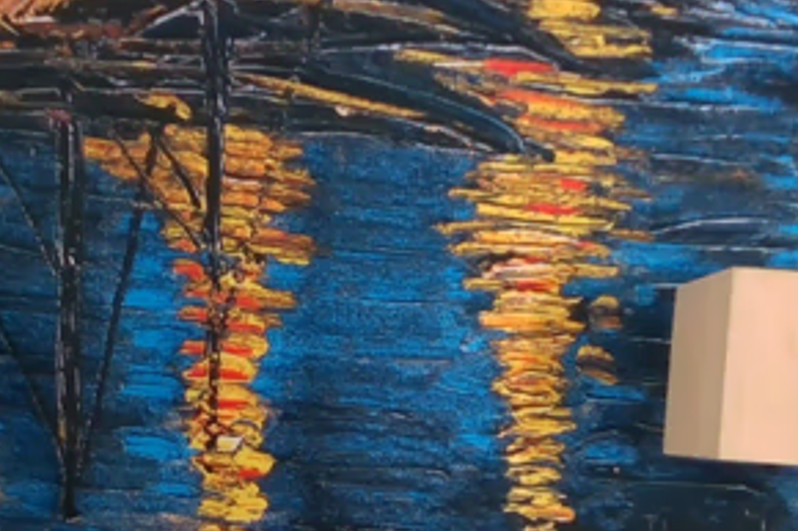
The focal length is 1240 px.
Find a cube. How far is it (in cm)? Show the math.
Position in the image: (788, 337)
Edges: (784, 462), (797, 272)
Span in pixels = sqrt((797 - 784)^2 + (462 - 272)^2) = 190 px
Actual span ≈ 5.9 cm
Depth = focal length * actual span / span in pixels = 1240 * 5.9 / 190 = 38.5 cm
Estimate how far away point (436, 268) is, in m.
0.448
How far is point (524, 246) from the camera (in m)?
0.448
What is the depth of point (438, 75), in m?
0.446
